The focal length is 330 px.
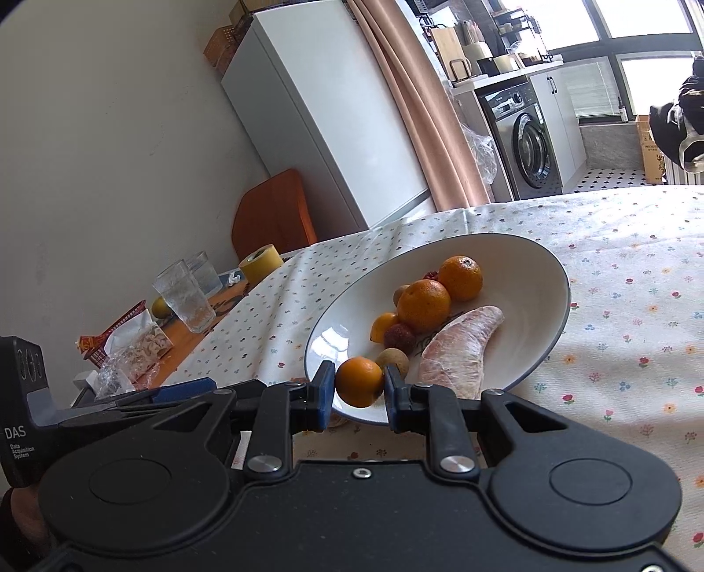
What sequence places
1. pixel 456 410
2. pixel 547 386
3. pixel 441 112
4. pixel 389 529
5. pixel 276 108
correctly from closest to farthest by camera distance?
1. pixel 389 529
2. pixel 456 410
3. pixel 547 386
4. pixel 276 108
5. pixel 441 112

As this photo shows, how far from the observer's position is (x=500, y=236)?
265mm

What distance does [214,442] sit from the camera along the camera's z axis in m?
0.066

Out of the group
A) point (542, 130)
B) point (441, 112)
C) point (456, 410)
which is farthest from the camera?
point (542, 130)

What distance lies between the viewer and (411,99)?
102.7 cm

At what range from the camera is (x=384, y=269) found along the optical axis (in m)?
0.319

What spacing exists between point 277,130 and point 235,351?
0.966 m

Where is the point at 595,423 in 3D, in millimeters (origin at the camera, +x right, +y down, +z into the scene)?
(126, 71, 132)

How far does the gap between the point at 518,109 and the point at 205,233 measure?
5.438ft

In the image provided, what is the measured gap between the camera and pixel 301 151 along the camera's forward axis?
1.052m

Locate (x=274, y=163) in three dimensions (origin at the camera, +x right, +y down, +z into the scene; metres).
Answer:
(-0.354, -0.523, 1.244)

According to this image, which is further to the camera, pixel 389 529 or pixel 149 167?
pixel 149 167

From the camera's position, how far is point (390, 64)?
0.977m

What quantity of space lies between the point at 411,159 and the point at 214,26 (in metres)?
1.168

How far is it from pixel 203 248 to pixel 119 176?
0.493 m

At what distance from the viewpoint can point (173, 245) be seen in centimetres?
117.6

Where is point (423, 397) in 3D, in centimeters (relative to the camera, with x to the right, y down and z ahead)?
(1.9, 3.3, 9.6)

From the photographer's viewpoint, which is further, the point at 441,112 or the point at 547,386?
the point at 441,112

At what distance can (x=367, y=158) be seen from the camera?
3.335 ft

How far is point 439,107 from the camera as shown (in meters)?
1.057

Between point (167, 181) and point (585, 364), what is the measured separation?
141.7cm

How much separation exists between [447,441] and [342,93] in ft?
3.611
